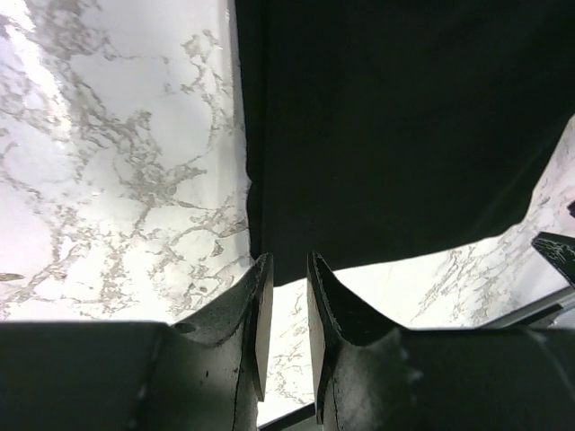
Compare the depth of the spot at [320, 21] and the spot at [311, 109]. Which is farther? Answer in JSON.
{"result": "spot at [311, 109]"}
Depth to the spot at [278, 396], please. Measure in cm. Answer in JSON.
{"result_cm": 35.3}
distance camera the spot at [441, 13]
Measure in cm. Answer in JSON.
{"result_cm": 14.7}
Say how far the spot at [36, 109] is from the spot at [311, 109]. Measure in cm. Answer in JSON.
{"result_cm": 10.2}
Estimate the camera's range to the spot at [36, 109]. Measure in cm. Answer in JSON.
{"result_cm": 11.8}
